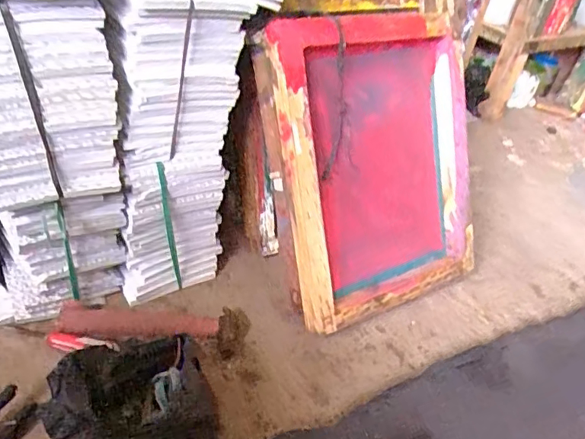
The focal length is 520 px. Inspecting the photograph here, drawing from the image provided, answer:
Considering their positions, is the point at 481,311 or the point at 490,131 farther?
the point at 490,131

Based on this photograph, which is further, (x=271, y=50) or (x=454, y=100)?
(x=454, y=100)

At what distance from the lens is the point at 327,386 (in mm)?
766

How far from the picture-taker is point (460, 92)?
2.938 feet

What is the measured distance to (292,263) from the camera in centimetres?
85.4

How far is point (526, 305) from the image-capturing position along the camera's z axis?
0.951m

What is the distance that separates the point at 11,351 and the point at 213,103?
44.2 cm

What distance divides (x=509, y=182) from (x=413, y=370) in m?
0.635

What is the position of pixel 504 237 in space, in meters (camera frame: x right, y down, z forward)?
(0.446, 0.038, 1.091)

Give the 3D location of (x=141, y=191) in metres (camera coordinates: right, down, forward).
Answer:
(-0.218, -0.040, 0.747)

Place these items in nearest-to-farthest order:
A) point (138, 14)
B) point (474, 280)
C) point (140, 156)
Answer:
1. point (138, 14)
2. point (140, 156)
3. point (474, 280)

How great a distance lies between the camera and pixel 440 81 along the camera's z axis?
0.882 meters

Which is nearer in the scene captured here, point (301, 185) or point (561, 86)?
point (301, 185)

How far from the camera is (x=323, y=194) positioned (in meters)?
0.811

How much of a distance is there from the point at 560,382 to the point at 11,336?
31.93 inches

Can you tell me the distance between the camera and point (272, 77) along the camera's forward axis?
744 millimetres

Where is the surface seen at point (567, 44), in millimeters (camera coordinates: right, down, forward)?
(776, -494, 1470)

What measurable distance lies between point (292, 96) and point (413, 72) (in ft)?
0.829

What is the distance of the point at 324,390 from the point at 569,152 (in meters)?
1.053

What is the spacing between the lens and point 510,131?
56.65 inches

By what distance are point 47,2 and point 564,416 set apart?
33.89 inches

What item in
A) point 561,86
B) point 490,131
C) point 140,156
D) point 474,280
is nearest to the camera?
point 140,156

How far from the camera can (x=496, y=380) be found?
0.767 metres
